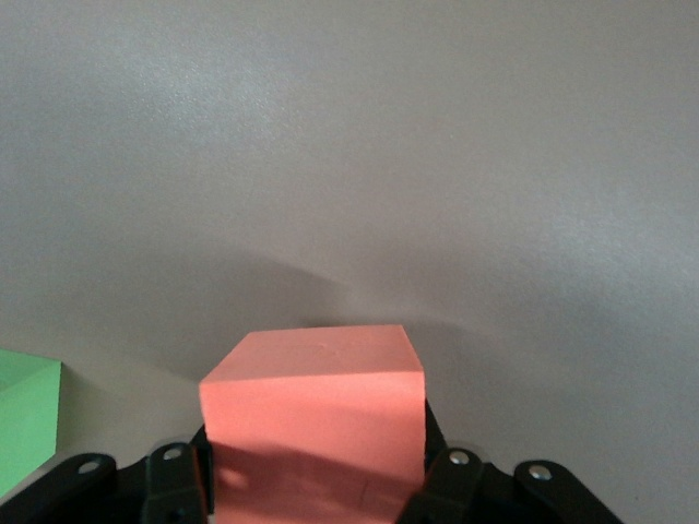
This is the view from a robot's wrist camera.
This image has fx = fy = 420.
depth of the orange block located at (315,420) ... 4.6 in
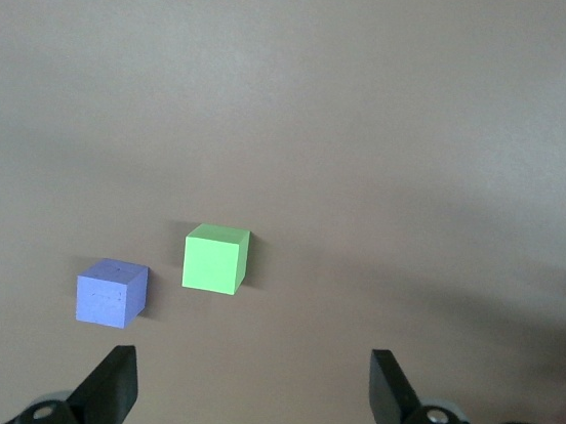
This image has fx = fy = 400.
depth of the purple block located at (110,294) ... 18.2 in
